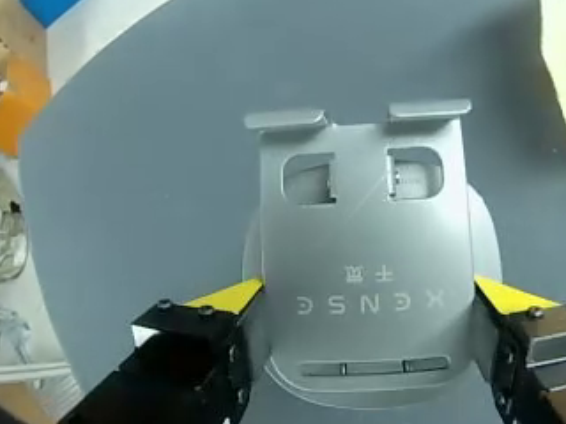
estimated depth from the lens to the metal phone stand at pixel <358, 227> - 108 millimetres
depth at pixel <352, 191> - 109 millimetres
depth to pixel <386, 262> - 105 millimetres
